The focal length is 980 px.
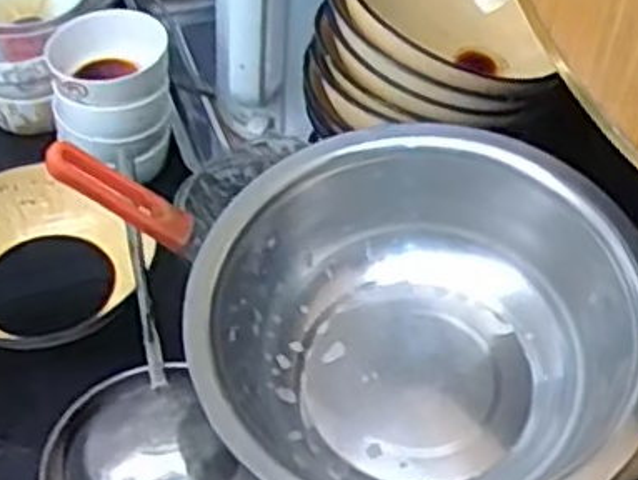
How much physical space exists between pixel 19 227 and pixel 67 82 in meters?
0.131

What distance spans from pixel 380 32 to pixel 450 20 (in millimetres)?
132

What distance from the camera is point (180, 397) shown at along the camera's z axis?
67.3cm

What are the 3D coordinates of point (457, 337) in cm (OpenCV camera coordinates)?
(9.8, 6.9, 69.6)

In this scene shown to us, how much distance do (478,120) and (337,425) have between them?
0.234 metres

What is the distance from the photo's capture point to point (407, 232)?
0.693 m

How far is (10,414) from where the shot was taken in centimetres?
77.8

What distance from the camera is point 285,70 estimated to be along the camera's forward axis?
906mm

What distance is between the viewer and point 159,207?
0.648 metres

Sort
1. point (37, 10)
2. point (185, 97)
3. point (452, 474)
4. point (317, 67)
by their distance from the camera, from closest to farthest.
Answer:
point (452, 474) → point (317, 67) → point (37, 10) → point (185, 97)

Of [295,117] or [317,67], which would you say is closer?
[317,67]

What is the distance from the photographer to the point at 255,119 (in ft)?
3.159

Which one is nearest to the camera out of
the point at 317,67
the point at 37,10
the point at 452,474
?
the point at 452,474

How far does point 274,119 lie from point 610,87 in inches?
19.15

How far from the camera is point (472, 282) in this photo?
71.5cm

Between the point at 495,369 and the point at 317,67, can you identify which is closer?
the point at 495,369

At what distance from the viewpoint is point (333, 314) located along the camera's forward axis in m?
0.703

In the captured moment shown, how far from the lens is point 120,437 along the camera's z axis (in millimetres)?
661

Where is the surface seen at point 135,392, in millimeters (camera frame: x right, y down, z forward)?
(-126, 105, 677)

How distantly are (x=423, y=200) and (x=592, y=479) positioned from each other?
0.230m

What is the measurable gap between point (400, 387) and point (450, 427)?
0.148 ft

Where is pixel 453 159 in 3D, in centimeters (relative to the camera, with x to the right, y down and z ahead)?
(9.2, -5.5, 66.9)
